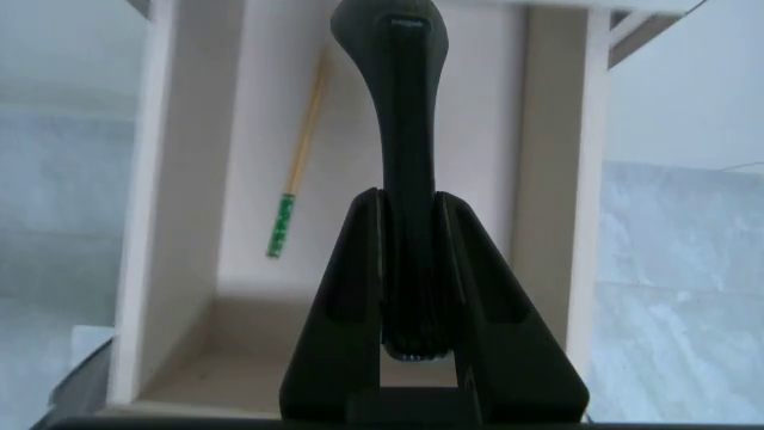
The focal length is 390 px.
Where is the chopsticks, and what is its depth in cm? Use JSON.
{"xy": [299, 167], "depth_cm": 45.5}
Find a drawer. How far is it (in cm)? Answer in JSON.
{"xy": [185, 179], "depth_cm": 35.0}
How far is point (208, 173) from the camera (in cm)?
39.4
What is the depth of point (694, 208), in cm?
85.5
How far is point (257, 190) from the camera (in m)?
0.454
